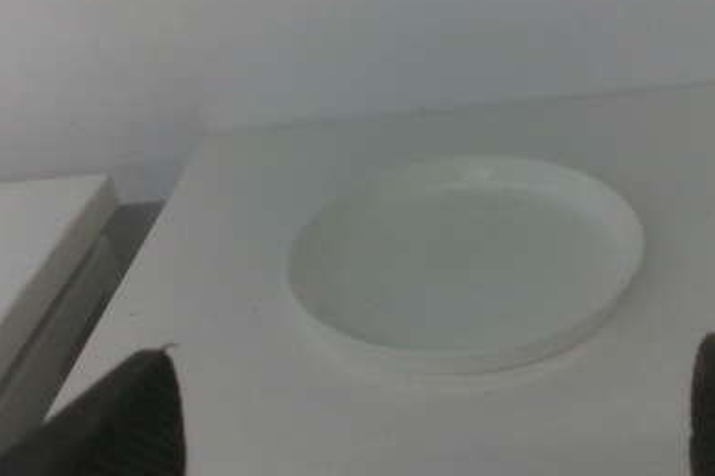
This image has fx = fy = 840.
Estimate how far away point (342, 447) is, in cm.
34.5
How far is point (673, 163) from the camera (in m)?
0.518
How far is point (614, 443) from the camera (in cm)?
33.0
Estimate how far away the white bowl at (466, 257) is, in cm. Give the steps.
Actual size ~ 18.0 cm
Opposite edges: (287, 264), (640, 264)
Size in the image = 640 - 287 = 353 px
Distance = focal length * actual size / size in the image = 840 * 18.0 / 353 = 42.8 cm
